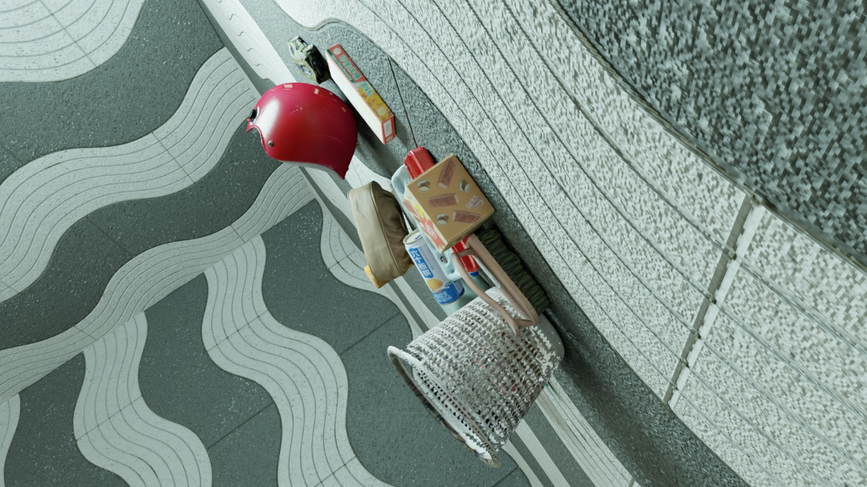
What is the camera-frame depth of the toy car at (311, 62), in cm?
119.4
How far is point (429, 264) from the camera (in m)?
1.046
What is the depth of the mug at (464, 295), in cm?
114.0
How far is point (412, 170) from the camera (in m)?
0.932
